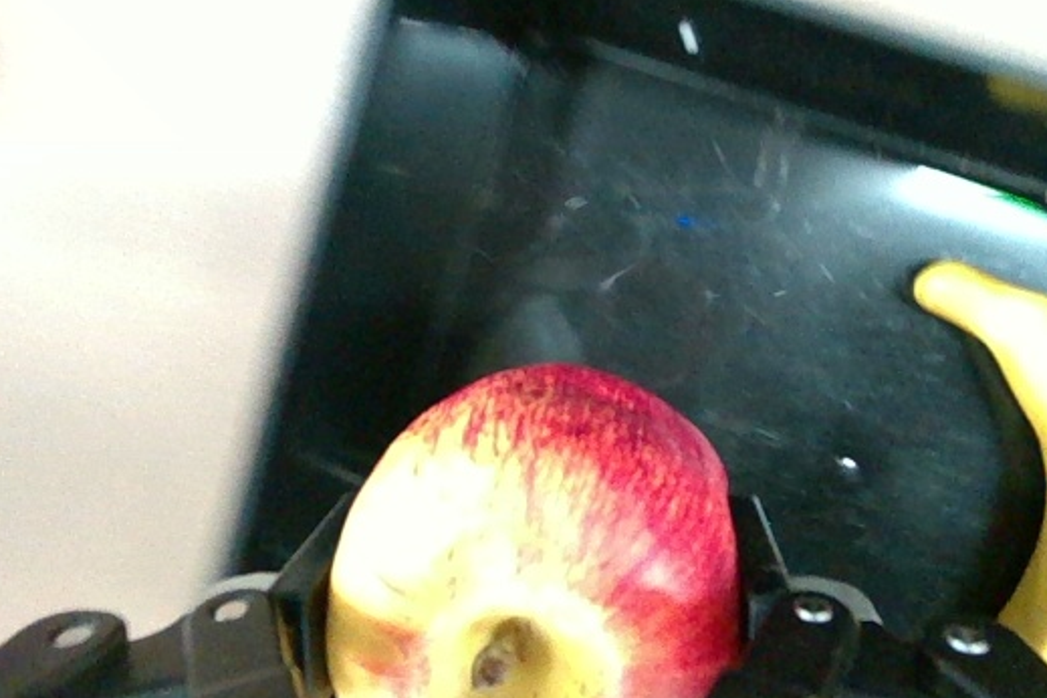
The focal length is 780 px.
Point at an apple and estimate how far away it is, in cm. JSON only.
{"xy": [535, 571], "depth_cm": 11.4}
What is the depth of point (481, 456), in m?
0.12
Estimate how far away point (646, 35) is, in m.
0.23
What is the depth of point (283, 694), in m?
0.09
